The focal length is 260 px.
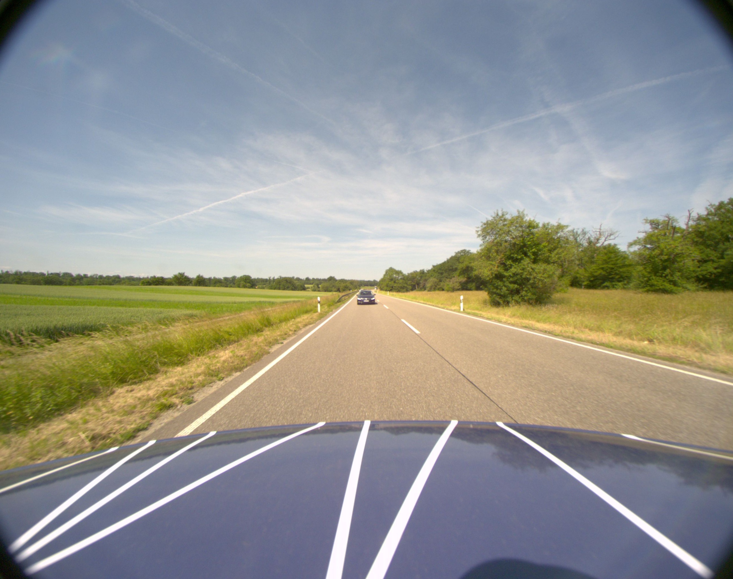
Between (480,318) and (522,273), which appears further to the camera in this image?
(522,273)

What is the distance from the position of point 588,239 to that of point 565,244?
2626 inches

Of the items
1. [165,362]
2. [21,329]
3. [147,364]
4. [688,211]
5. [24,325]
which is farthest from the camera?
[688,211]

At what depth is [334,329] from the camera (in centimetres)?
1090

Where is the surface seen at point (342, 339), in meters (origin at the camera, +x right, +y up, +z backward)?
(-0.88, -1.59, -8.68)

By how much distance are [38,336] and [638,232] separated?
201 ft

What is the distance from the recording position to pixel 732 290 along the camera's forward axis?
3448 cm

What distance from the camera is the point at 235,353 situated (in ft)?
23.4

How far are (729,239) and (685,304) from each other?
4151 centimetres

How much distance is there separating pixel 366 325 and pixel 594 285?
6930 cm

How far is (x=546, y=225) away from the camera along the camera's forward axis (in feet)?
68.4

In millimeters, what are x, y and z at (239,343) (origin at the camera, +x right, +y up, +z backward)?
(-4307, -1724, -8659)

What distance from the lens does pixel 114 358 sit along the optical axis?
16.3 ft

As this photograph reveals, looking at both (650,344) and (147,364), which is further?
(650,344)

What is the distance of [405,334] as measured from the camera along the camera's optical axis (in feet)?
30.4

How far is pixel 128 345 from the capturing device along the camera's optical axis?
6.34m

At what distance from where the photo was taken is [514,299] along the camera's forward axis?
2086 cm

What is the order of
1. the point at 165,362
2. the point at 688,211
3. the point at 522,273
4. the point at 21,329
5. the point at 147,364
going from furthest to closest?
the point at 688,211 > the point at 522,273 > the point at 21,329 > the point at 165,362 > the point at 147,364

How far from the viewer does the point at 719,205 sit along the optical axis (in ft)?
126

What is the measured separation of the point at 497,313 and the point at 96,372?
16.9m

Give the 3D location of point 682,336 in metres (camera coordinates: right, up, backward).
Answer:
(8.38, -1.17, -6.87)

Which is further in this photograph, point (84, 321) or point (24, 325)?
point (84, 321)

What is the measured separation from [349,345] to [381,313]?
9.97 meters
